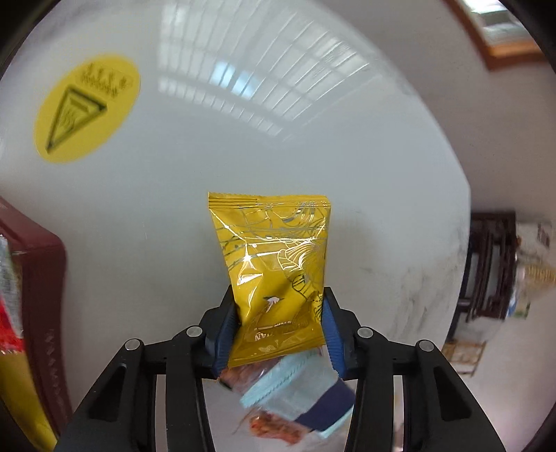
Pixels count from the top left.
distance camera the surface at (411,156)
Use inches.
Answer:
approx. 9.5 inches
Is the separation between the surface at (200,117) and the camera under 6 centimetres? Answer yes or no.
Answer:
no
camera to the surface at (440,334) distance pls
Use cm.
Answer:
approx. 33.4 centimetres
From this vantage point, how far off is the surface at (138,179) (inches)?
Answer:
approx. 4.4 inches
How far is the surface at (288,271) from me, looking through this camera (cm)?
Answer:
approx. 9.8 centimetres
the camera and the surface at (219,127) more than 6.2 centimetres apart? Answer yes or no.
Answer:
yes
